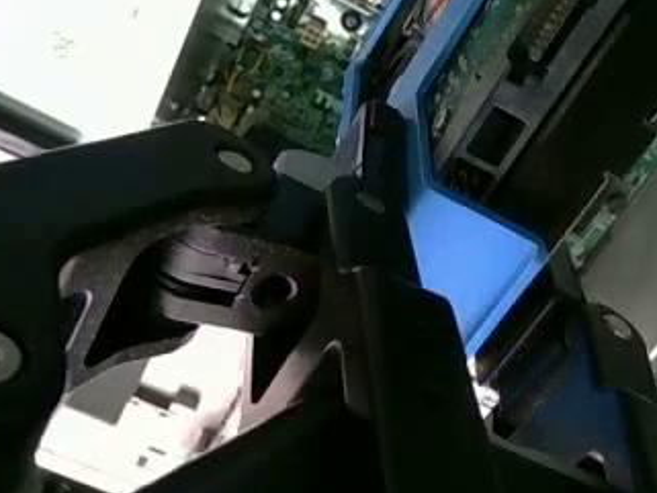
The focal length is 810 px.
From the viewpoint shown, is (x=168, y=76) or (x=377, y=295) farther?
(x=168, y=76)

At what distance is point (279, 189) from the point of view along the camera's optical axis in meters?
0.115

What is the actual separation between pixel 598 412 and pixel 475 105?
56mm

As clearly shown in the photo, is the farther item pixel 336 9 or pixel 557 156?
pixel 336 9

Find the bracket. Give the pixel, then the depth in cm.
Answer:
(471, 258), 13.0 cm

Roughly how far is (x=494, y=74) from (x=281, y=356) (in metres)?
0.058

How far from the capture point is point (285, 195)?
0.385ft

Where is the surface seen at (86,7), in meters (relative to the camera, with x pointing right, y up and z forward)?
(-0.088, 0.088, 0.304)

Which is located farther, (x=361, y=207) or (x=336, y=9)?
(x=336, y=9)

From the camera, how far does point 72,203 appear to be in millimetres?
90

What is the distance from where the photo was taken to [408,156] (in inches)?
5.49

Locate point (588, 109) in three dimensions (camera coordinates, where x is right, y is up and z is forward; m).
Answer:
(0.041, 0.021, 0.123)

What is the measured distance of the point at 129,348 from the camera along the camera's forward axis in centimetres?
10.4

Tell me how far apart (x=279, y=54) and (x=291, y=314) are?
355 millimetres

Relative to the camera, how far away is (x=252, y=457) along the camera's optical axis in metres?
0.077

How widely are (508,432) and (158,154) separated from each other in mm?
70

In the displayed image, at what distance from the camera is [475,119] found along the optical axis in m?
0.134

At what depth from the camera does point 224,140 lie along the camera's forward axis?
113 mm
